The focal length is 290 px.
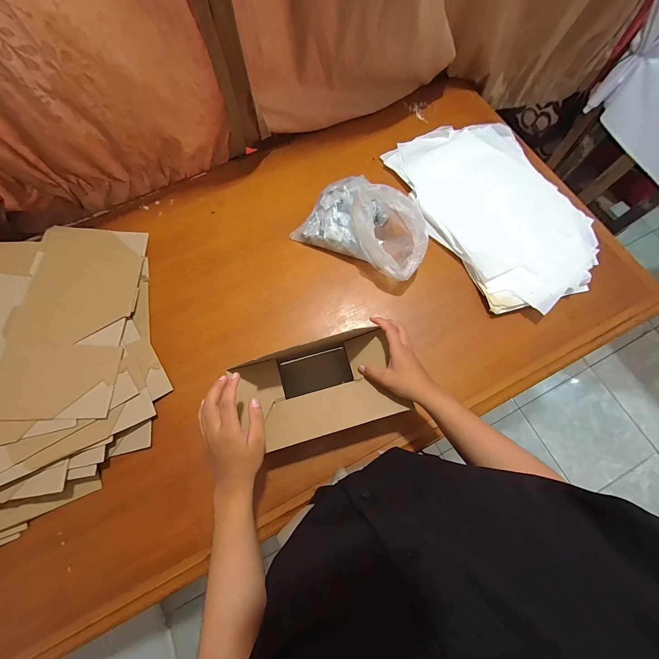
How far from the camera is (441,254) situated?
63.5cm

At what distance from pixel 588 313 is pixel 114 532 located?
99.6cm

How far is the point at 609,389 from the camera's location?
130.7 centimetres

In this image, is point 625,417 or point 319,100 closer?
point 319,100

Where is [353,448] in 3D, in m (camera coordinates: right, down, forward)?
(0.043, 0.214, 0.521)

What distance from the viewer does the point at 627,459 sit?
122.0 centimetres

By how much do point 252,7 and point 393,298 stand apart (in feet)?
1.840

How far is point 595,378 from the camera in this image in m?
1.332

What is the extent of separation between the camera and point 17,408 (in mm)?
472

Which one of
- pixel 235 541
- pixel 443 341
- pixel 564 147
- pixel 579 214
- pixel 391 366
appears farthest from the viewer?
pixel 564 147

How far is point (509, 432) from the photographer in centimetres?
127.0

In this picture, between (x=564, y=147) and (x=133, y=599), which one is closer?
(x=133, y=599)

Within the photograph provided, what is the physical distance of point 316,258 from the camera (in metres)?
0.639

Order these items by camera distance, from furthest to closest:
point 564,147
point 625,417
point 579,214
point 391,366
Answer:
point 625,417, point 564,147, point 579,214, point 391,366

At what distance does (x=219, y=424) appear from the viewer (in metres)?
0.359

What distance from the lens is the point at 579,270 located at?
1.937 ft

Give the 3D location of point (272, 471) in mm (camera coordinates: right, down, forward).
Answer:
(-102, 255, 520)

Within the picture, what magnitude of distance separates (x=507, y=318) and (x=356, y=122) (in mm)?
642

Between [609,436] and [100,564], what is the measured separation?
1.769m

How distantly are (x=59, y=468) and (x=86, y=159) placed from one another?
1.968ft

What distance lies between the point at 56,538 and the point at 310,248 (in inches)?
27.38

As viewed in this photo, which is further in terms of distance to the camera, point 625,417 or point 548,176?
point 625,417

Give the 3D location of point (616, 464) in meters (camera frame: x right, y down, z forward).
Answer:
(1.202, 0.565, 1.213)
